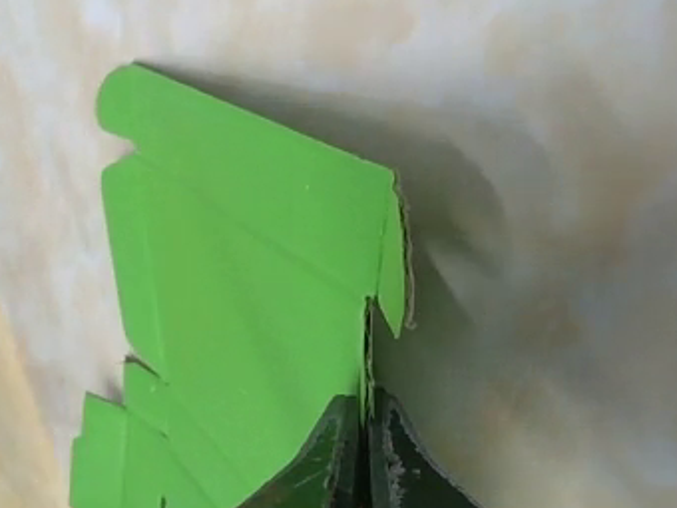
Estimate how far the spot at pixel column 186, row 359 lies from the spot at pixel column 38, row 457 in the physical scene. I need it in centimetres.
21.7 cm.
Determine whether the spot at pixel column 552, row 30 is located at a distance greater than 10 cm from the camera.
Yes.
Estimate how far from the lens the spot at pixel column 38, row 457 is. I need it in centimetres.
41.4 cm.
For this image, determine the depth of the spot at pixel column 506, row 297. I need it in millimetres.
146 mm.
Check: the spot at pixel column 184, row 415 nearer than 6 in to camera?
No.
